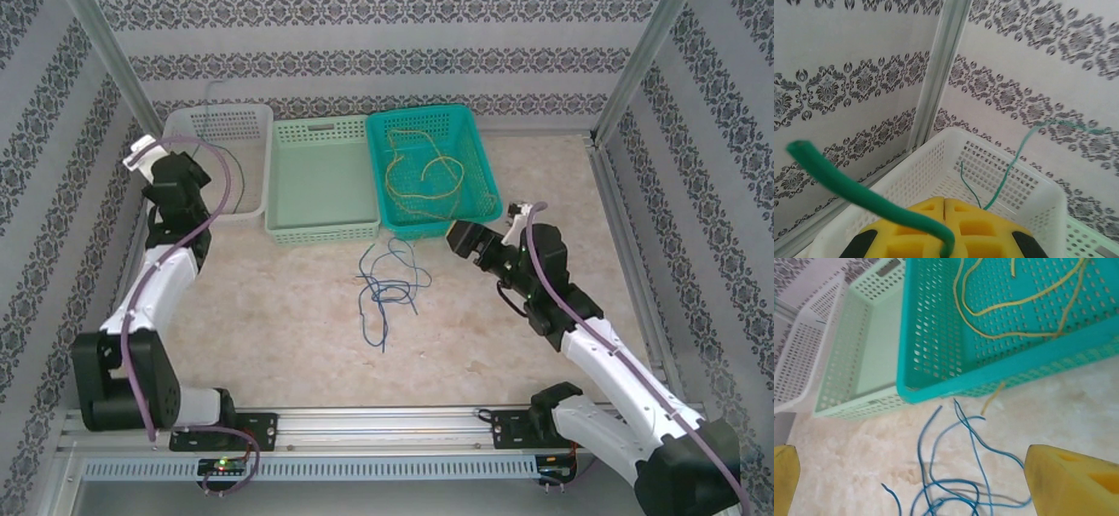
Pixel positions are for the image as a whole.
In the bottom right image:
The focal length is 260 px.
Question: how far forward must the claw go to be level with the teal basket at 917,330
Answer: about 0.256 m

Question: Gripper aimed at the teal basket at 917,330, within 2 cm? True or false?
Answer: false

